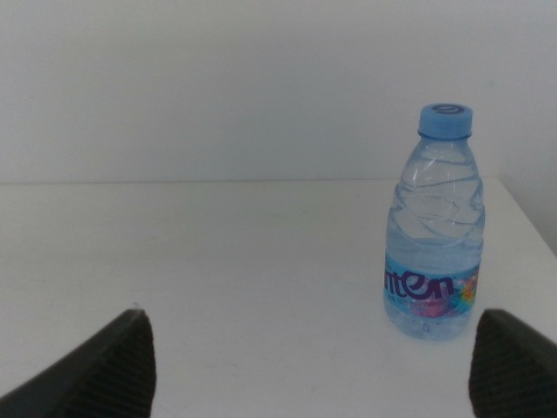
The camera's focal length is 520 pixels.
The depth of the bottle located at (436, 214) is 33 cm.
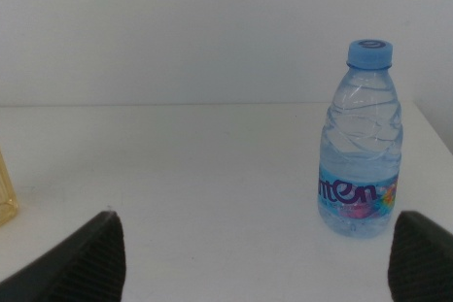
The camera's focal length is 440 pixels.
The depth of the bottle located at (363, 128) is 33 cm.
